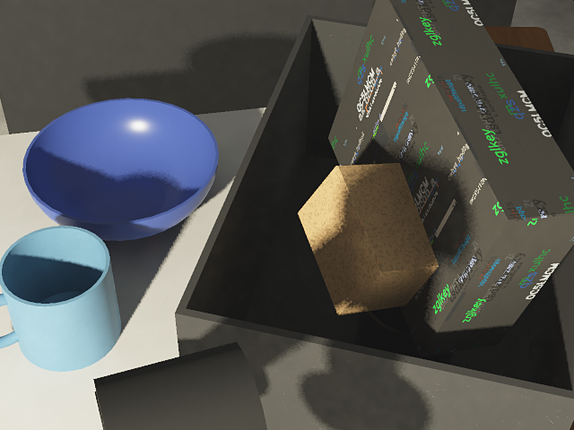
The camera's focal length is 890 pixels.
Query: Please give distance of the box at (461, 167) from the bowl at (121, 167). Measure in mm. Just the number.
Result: 480
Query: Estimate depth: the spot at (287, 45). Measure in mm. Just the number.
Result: 1392
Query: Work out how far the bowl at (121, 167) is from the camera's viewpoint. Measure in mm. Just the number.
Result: 935
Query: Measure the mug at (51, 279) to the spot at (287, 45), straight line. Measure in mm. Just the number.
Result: 711
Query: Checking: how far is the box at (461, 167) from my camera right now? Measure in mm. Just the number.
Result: 547
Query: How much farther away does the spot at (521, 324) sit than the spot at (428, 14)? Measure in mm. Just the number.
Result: 180
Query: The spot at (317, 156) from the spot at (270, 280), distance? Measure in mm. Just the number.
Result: 186
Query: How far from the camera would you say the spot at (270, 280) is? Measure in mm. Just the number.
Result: 826
